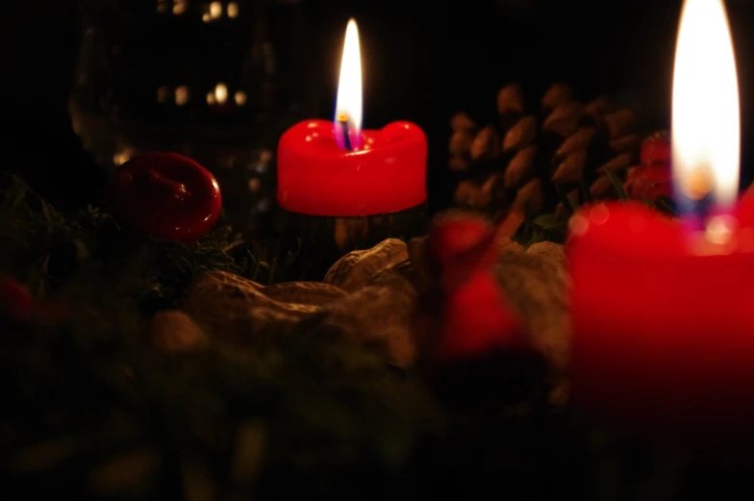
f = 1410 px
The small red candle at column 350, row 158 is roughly five centimetres across.
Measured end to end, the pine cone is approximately seven centimetres.
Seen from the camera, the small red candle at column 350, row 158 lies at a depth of forty-six centimetres.
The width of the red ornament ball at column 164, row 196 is four centimetres.
